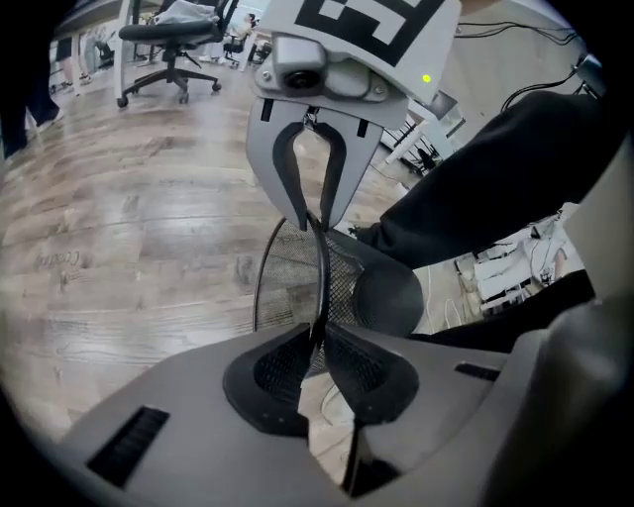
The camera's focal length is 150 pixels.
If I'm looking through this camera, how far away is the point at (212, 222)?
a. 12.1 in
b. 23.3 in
a.
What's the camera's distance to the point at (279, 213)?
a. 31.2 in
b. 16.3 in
b.
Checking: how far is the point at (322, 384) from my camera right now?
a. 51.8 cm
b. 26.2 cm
b.
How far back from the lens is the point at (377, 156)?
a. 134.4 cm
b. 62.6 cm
a.
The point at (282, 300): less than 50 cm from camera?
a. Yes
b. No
a.
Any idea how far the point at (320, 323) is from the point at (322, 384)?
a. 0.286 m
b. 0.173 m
a.
